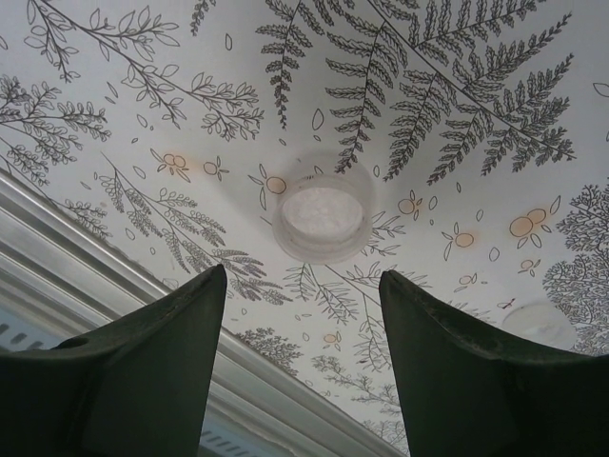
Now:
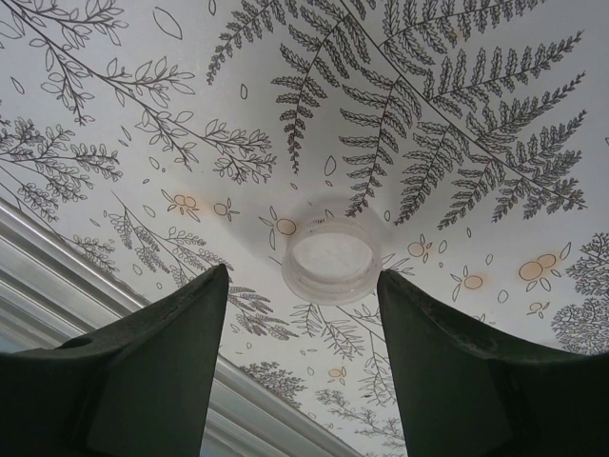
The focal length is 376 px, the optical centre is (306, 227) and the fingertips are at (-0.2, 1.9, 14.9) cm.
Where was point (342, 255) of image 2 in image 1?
[333, 213]
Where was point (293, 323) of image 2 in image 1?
[287, 286]
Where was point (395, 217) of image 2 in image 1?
[384, 172]
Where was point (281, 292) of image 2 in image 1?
[273, 254]
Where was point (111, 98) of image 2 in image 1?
[96, 52]
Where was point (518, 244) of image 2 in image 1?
[507, 198]
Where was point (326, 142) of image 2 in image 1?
[313, 94]
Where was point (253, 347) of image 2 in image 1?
[248, 312]
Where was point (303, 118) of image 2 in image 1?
[289, 69]
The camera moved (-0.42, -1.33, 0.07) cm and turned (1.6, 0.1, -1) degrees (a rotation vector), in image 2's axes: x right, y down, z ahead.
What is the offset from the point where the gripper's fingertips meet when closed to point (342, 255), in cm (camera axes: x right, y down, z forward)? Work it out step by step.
In image 1: (333, 213)
Lens distortion: small
Without the rotation = (333, 213) rotated by (-1.6, -0.1, 1) degrees = (332, 224)
Parallax in y = 224 - 255 = -31 px
Pixels from centre = 224 - 227 = -3 px
Depth = (focal length * move down - pixels from centre * move ahead) / parallax = (376 * (-1.33) - (-3) * 0.07) / (-31) = (-500.08 - (-0.21)) / (-31) = -499.87 / (-31) = 16.1 cm
Right of the camera = (x - centre x) * depth / focal length = (342 - 306) * 16.1 / 376 = 1.5 cm
Down from the camera = (y - centre y) * depth / focal length = (255 - 227) * 16.1 / 376 = 1.2 cm
Offset = (right, down, depth) - fingertips = (1.5, 1.2, 16.1) - (-0.2, 1.9, 14.9) = (1.7, -0.7, 1.2) cm
If I closed now, would that point be between the fingertips? maybe
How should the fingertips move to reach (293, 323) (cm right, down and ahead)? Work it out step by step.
In image 1: (287, 286)
Lens distortion: small
Without the rotation = (287, 286) rotated by (-1.6, -0.1, 1) degrees = (285, 296)
Parallax in y = 296 - 323 = -27 px
Pixels from centre = 296 - 227 = 69 px
Depth = (focal length * move down - pixels from centre * move ahead) / parallax = (376 * (-1.33) - 69 * 0.07) / (-27) = (-500.08 - 4.83) / (-27) = -504.91 / (-27) = 18.7 cm
Right of the camera = (x - centre x) * depth / focal length = (293 - 306) * 18.7 / 376 = -0.6 cm
Down from the camera = (y - centre y) * depth / focal length = (323 - 227) * 18.7 / 376 = 4.8 cm
Offset = (right, down, depth) - fingertips = (-0.6, 4.8, 18.7) - (-0.2, 1.9, 14.9) = (-0.4, 2.9, 3.8) cm
If I closed now, would that point be between the fingertips? no
